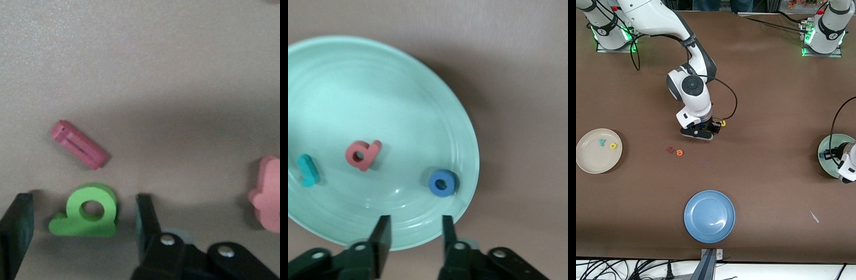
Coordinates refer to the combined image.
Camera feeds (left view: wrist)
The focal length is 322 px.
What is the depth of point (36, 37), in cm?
15.6
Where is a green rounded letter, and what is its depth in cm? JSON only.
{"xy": [89, 212], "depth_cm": 15.8}
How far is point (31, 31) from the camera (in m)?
0.156
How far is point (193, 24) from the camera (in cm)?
14.8
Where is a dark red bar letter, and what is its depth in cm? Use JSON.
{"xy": [78, 143], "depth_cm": 14.9}
